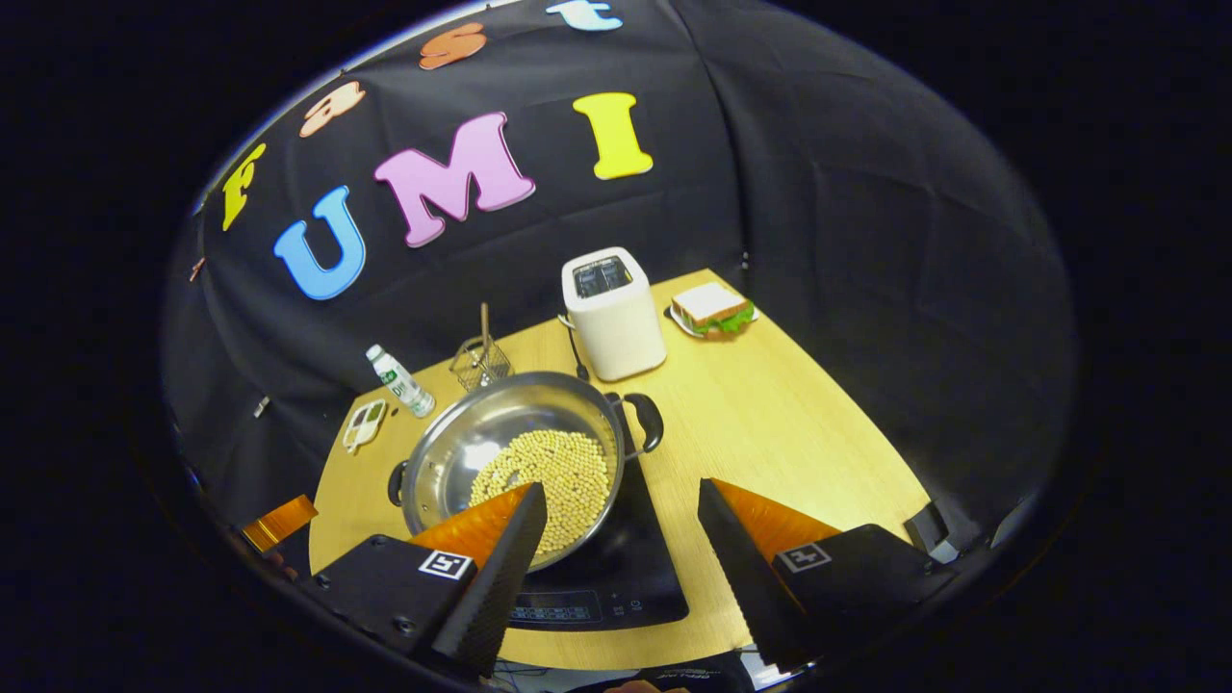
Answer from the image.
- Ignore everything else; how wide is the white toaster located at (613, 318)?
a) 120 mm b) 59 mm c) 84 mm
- a
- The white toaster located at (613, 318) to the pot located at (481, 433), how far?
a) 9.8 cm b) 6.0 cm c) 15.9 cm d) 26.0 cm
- d
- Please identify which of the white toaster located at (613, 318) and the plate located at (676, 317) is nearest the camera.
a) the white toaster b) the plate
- a
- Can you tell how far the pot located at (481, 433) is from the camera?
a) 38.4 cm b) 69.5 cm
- a
